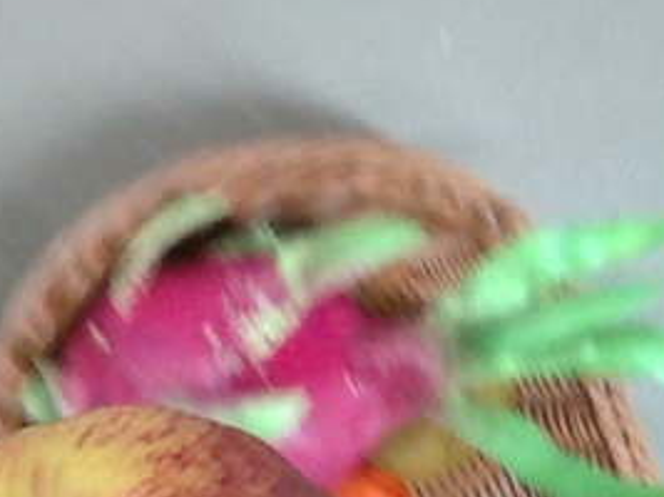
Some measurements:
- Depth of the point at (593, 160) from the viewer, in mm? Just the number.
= 424
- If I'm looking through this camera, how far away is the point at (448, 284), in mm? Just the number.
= 379
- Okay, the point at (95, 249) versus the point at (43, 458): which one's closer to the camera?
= point at (43, 458)
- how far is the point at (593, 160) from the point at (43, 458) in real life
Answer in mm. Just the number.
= 344
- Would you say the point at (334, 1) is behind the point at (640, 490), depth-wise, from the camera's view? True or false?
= true
